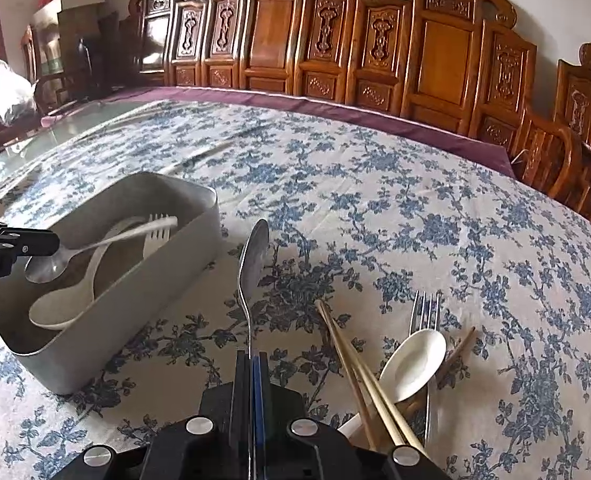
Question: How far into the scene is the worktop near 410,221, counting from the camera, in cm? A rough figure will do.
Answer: 36

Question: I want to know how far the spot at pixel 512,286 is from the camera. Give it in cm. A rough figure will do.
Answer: 29

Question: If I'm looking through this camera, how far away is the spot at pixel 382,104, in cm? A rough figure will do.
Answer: 114

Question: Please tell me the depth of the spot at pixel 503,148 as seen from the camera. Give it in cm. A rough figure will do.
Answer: 97

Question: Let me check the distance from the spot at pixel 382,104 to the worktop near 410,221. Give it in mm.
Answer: 955

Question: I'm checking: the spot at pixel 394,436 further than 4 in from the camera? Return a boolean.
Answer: True

